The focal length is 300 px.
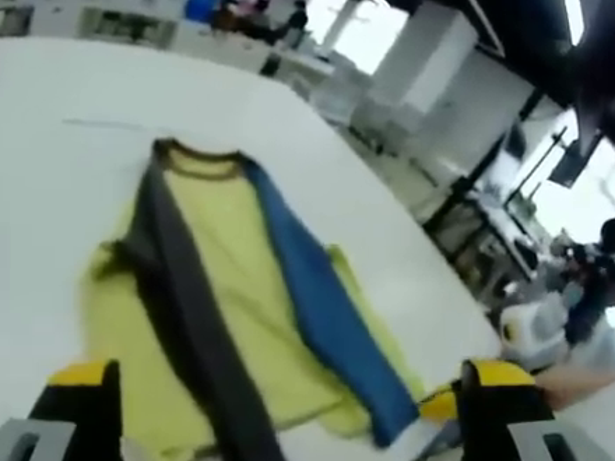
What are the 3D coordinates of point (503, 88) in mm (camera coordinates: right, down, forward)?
(3104, -2224, 3506)

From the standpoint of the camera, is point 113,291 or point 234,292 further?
point 234,292

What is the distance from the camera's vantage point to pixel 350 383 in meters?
0.25

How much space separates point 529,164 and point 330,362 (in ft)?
15.21

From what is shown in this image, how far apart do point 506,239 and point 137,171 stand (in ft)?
2.42

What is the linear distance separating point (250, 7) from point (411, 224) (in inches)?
174.33

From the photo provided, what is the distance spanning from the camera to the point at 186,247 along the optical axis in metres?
0.27

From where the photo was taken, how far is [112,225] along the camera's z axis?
0.27m

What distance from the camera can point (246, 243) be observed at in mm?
346

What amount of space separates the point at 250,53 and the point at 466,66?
384.3cm

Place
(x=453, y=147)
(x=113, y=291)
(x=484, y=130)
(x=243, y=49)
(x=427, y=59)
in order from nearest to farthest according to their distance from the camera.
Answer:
(x=113, y=291), (x=243, y=49), (x=427, y=59), (x=484, y=130), (x=453, y=147)

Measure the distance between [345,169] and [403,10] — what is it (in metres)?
5.86

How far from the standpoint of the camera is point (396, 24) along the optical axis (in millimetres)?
4583

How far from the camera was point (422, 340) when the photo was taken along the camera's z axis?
393mm

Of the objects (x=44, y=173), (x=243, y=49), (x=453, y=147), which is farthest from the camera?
(x=453, y=147)

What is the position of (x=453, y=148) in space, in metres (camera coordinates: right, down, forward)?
(2.368, -1.323, 4.264)

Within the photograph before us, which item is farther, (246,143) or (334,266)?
(246,143)

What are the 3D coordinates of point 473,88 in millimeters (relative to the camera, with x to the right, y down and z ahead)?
(2715, -2302, 3880)

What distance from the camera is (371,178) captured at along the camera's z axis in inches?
30.13

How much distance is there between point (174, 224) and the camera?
0.28 metres

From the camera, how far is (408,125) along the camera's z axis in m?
3.73
